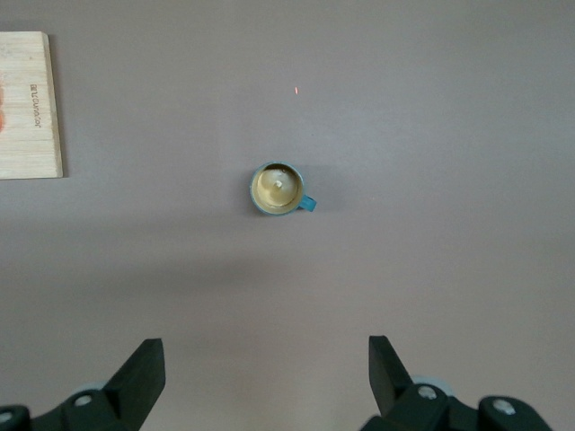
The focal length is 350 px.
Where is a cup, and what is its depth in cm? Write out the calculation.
Location: (280, 190)
Opposite edges: (249, 192), (303, 185)
Apparent span = √((303 - 249)² + (192 - 185)²) = 54 px
True span ≈ 9.1 cm
Depth = focal length · true span / apparent span = 350 · 9.1 / 54 = 59.0 cm
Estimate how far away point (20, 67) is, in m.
0.574
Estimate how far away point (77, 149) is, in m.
0.607
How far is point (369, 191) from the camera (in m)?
0.618
